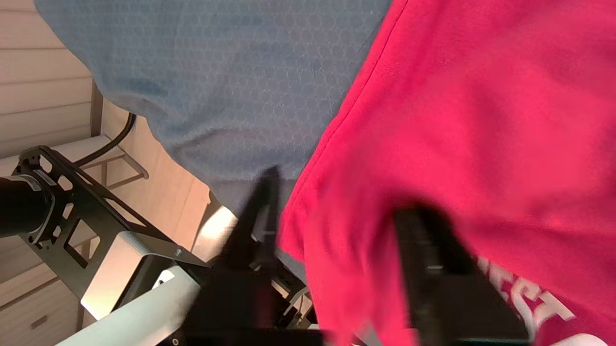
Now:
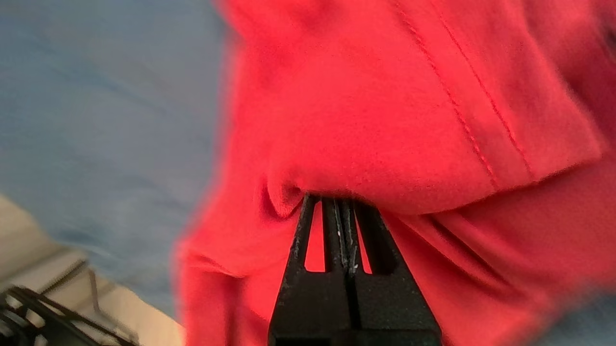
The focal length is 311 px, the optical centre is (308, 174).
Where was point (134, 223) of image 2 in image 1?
[220, 71]
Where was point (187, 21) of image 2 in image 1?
out of view
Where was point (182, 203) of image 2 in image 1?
[301, 48]
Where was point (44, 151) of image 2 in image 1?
out of view
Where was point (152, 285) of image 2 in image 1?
[220, 155]
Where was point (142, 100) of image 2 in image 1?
out of view
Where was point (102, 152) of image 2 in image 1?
out of view
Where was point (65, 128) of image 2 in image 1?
out of view
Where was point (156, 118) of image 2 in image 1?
out of view
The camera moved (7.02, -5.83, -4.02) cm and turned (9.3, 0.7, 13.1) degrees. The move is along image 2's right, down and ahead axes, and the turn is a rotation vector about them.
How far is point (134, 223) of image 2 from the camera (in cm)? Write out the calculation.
Match in image 1: (220, 71)
Lens distortion: small
Corrected for the turn = (220, 71) rotated by (-9.3, -0.7, -13.1) degrees = (204, 146)
Disparity in y = 146 − 223 = -77 px
Pixels from centre = 146 − 174 = -28 px
Depth = (focal length × move down − pixels from centre × move ahead) ÷ disparity = (311 × (-5.83) − (-28) × (-4.02)) ÷ (-77) = (-1813.13 − 112.56) ÷ (-77) = -1925.69 ÷ (-77) = 25.0 cm
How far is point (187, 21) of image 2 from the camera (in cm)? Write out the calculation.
Match in image 1: out of view, so can't triangulate
Depth ≈ 14.0 cm
